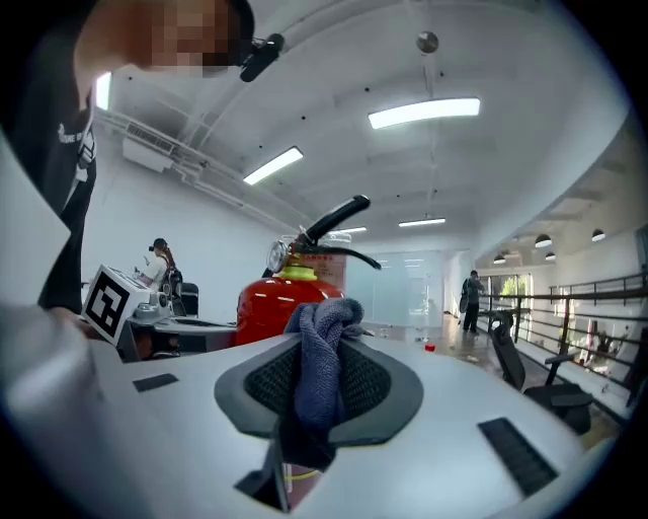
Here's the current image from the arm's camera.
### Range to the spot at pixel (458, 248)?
3.78m

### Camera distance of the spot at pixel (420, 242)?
4.46m

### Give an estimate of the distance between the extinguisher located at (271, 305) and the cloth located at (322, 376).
0.07m

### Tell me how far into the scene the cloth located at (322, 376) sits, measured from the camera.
0.08m

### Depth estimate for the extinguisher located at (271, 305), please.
0.13m

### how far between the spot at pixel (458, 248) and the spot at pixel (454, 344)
2.90m

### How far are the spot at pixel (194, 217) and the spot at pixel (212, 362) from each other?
3.78m

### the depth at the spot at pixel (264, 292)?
0.14m

